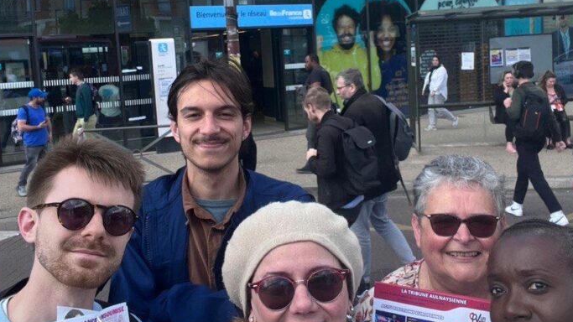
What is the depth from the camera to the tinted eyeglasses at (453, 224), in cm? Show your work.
Opposite edges: (423, 216), (500, 218)
Real span parallel to the image plane: about 27.9 cm
Apparent span = sqrt((500 - 423)^2 + (218 - 216)^2) = 77 px
Focal length: about 620 px
Distance = focal length * real span / apparent span = 620 * 27.9 / 77 = 224.6 cm
